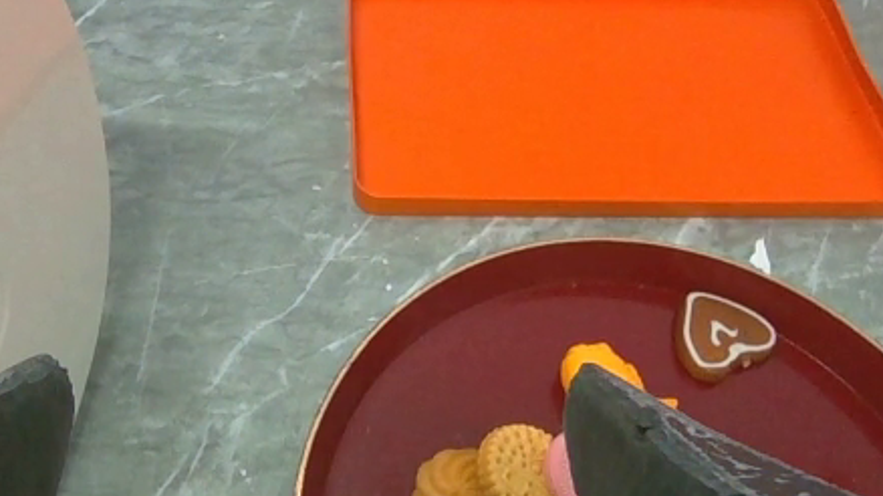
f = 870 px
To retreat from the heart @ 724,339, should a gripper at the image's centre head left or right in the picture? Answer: left
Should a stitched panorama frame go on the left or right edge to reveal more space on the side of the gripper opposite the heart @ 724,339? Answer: left
